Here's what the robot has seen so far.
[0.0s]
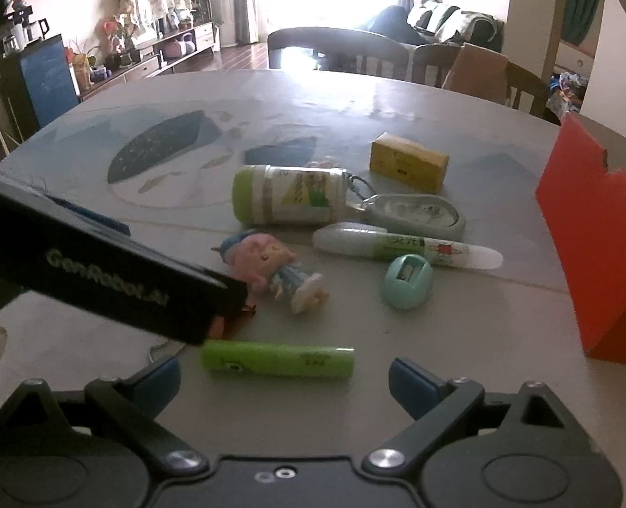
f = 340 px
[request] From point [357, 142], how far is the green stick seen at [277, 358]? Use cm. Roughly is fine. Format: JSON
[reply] {"result_cm": 25}
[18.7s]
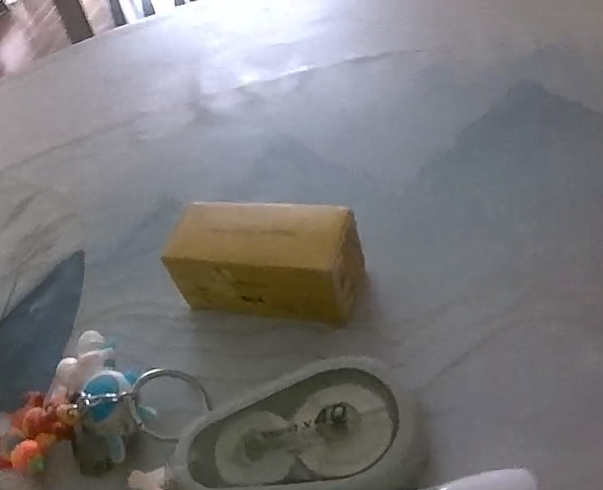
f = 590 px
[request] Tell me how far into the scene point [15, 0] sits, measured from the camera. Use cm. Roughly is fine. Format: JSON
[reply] {"result_cm": 339}
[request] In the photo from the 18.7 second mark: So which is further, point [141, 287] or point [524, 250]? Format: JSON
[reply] {"result": "point [141, 287]"}
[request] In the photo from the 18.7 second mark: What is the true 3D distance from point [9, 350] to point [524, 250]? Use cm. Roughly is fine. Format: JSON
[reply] {"result_cm": 21}
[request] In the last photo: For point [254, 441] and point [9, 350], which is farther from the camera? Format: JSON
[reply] {"result": "point [9, 350]"}
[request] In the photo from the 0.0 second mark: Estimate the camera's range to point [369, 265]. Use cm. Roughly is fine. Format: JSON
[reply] {"result_cm": 22}
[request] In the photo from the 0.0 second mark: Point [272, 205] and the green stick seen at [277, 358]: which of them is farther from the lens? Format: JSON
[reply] {"result": "point [272, 205]"}
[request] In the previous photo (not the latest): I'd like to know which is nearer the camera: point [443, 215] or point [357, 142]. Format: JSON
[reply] {"result": "point [443, 215]"}
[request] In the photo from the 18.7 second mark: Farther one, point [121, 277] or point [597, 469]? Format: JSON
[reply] {"result": "point [121, 277]"}
